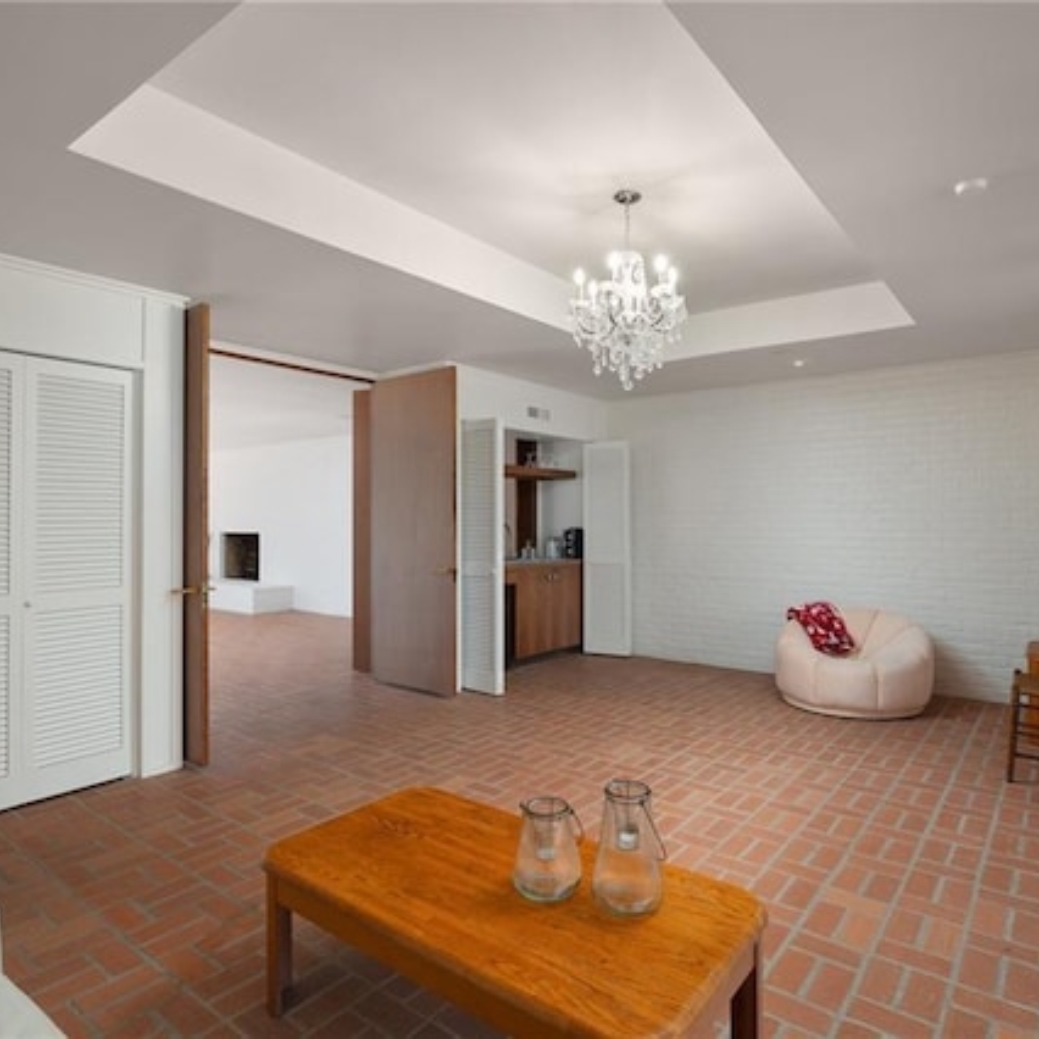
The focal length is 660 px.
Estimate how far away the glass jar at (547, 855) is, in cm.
152.1
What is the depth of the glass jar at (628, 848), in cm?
145.8
